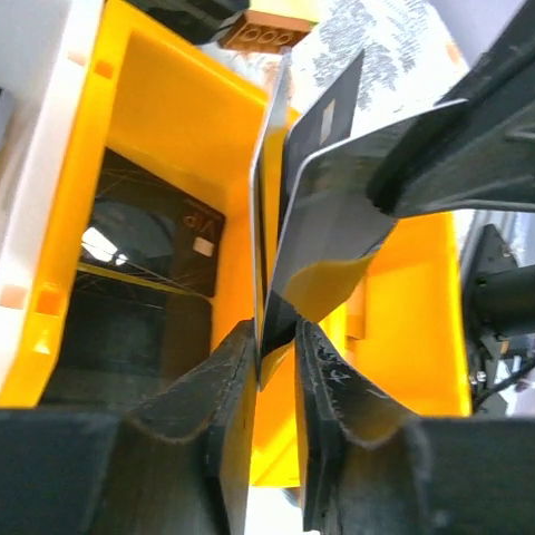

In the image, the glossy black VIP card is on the left.
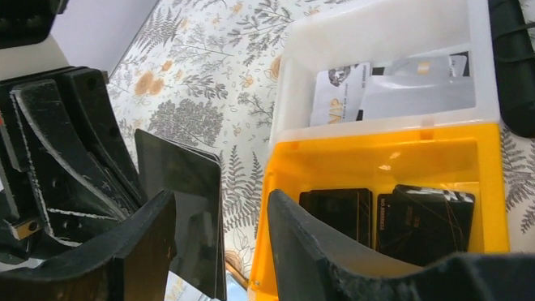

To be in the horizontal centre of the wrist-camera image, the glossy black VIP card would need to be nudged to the right.
